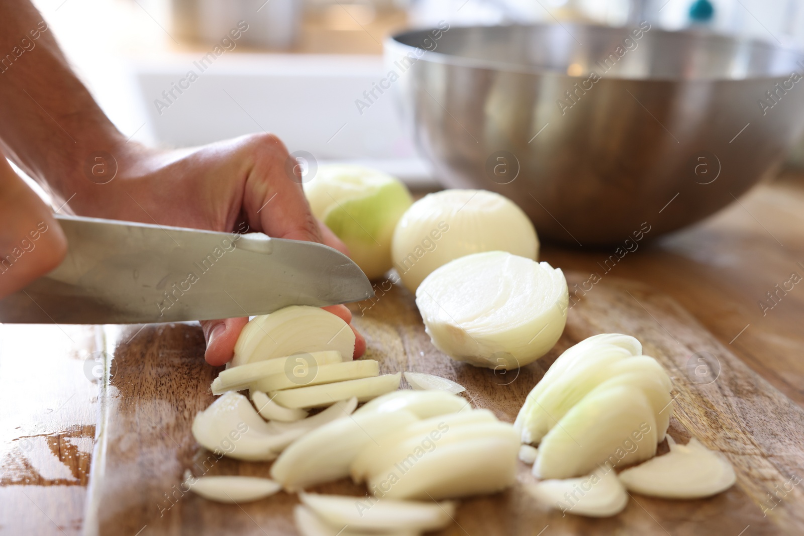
The distance from the camera to the sliced onion piece seen at (494, 309) is 48.5 cm.
Relative to the point at (300, 359), the point at (355, 236) is further back by 12.2 cm.
The point at (83, 101) lies at roughly 52.6 cm from the camera.
The point at (637, 313) has a depth from the camera of 56.0 cm.
A straight line from the sliced onion piece seen at (494, 309) to the point at (300, 359) would be 9.7 cm long.
